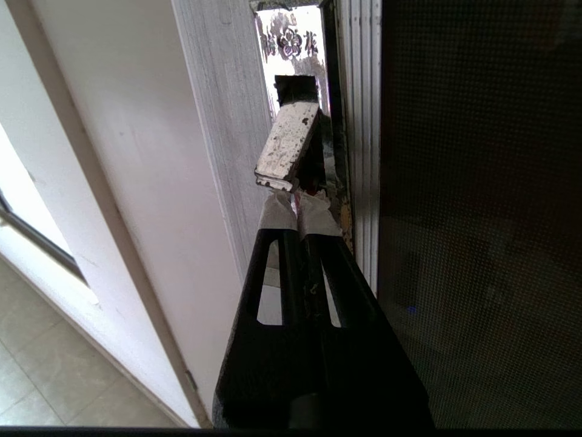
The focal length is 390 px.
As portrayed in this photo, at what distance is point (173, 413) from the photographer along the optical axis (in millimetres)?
1455

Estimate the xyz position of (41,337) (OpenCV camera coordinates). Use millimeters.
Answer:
(-1304, 619, 1949)

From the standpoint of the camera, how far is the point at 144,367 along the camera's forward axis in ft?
4.554

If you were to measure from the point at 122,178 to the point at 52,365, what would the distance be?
1.568 meters

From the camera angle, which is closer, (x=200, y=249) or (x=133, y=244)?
(x=200, y=249)

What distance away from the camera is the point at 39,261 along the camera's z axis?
1.745 m

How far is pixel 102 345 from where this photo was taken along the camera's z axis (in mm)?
1750

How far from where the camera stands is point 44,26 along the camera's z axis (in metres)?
0.608

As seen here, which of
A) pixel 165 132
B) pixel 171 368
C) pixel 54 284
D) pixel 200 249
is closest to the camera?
pixel 165 132

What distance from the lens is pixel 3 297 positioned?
223.3 cm

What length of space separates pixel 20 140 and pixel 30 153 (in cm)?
3.9

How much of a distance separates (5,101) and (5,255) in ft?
6.733

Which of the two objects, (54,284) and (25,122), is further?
(54,284)

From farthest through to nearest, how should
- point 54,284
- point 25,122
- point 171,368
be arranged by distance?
point 54,284 > point 171,368 > point 25,122

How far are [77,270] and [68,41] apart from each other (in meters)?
1.107

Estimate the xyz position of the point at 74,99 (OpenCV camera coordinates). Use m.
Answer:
(-0.396, -0.217, 0.688)

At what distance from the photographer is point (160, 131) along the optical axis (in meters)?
0.547

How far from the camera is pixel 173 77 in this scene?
0.462 m

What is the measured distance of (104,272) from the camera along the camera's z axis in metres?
1.042

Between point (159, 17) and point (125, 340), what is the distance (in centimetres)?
121.8

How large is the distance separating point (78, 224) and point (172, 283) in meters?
0.324

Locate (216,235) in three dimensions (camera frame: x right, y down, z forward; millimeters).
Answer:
(-117, 27, 606)

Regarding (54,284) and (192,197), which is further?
(54,284)
